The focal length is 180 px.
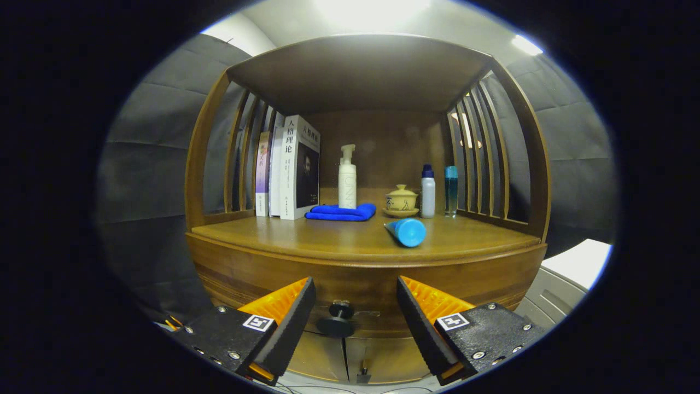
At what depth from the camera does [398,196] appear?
0.388 meters

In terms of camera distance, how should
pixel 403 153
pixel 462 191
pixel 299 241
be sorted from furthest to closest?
pixel 403 153 → pixel 462 191 → pixel 299 241

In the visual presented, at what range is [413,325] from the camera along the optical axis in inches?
3.36

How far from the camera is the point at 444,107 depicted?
1.370ft

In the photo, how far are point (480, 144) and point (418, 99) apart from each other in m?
0.228

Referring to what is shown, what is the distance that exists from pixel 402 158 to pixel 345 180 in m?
0.204

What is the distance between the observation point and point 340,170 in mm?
422

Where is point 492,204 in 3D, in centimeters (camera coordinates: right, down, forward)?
(27.0, 0.0, 27.9)

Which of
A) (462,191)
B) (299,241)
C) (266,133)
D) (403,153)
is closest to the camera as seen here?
(299,241)

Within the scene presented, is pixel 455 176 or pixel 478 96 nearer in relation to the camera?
pixel 478 96

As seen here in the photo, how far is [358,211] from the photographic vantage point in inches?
14.44

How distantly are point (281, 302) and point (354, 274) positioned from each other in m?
0.075

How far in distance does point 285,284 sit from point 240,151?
1.120 feet

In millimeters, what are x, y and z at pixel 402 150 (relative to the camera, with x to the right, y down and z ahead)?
(141, -183, 500)

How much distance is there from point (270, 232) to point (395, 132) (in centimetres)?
46.5

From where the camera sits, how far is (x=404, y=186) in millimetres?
418

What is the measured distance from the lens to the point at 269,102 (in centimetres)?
38.8

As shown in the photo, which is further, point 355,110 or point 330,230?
point 355,110

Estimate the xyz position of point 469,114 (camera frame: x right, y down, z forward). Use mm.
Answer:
(275, -249, 312)

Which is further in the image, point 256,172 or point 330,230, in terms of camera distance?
point 256,172

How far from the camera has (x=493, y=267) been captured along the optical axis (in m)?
0.137

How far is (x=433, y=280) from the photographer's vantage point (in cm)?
14.6

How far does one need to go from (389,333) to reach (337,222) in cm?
23.7
